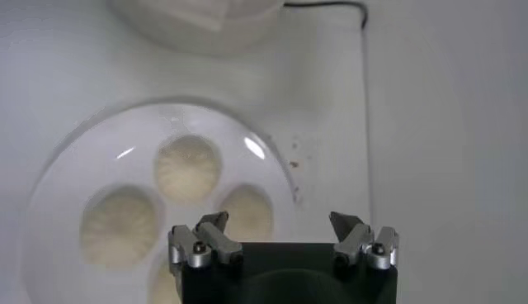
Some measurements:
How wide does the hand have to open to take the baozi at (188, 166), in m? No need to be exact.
approximately 0.09 m
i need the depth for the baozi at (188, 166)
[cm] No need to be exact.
approximately 36 cm
